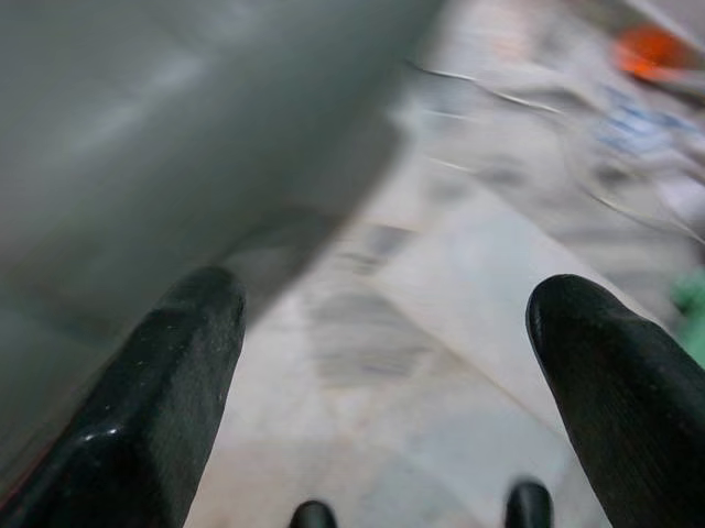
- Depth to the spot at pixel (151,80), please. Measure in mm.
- 307 mm
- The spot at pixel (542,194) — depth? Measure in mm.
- 852 mm
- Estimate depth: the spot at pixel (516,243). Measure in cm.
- 82.1 cm
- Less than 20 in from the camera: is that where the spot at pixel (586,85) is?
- nope
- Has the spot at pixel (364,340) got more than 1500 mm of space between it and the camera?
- nope
